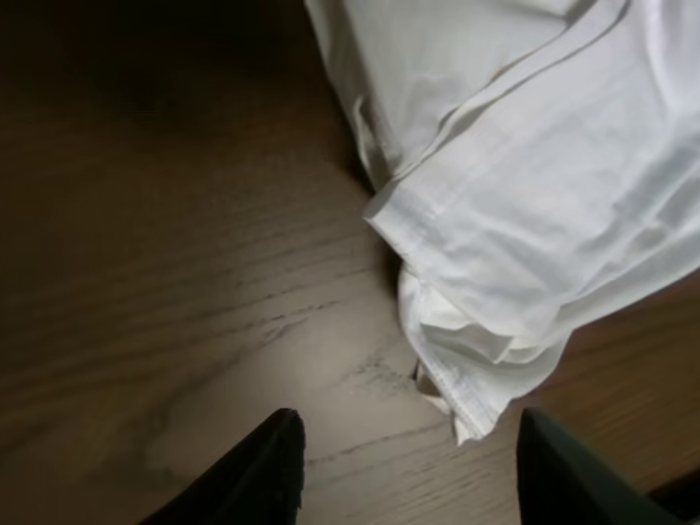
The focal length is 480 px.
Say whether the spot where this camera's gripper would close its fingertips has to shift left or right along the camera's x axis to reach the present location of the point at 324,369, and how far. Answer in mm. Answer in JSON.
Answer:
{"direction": "left", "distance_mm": 20}

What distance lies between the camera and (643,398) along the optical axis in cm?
25.5

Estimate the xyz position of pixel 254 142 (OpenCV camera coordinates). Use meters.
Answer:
(-0.036, -0.045, 0.184)

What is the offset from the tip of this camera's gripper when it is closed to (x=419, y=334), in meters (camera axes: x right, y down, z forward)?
(0.019, -0.004, 0.099)

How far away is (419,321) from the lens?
0.635 ft

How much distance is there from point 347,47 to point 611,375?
215 millimetres

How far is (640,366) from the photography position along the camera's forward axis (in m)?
0.249

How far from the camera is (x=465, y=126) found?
6.51 inches

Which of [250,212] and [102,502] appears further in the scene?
[102,502]

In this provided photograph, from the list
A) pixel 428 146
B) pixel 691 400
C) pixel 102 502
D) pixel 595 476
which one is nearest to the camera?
pixel 595 476

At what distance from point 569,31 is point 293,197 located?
0.396 feet

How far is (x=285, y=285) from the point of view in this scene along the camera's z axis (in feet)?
0.658

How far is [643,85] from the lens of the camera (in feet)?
0.575

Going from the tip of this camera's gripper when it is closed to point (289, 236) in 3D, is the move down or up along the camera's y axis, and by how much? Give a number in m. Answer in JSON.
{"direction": "up", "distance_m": 0.044}

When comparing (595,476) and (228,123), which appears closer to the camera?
(595,476)

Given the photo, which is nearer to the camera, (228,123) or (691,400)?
(228,123)

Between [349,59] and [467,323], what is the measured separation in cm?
11.5

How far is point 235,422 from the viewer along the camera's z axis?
0.698ft

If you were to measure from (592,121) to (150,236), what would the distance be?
0.575 ft

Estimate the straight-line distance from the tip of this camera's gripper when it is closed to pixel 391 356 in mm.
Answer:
124

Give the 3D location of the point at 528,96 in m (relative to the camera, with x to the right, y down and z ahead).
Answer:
(0.065, -0.060, 0.166)

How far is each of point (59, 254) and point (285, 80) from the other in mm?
104

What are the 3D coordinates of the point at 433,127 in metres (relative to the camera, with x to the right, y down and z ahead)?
(0.030, -0.047, 0.164)

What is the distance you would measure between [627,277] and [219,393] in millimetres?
196

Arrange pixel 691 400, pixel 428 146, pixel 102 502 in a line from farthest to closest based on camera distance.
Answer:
1. pixel 691 400
2. pixel 102 502
3. pixel 428 146

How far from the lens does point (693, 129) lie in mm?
189

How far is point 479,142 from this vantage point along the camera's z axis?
0.167 meters
